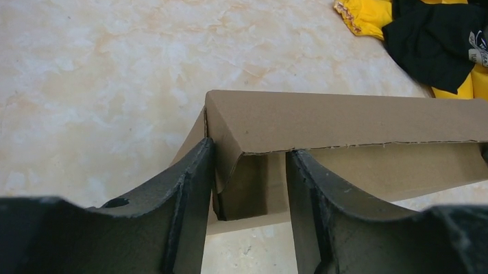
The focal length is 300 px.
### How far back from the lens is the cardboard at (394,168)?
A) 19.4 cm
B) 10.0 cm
A) 19.4 cm

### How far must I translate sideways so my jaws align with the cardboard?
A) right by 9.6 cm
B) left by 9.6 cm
A) right by 9.6 cm

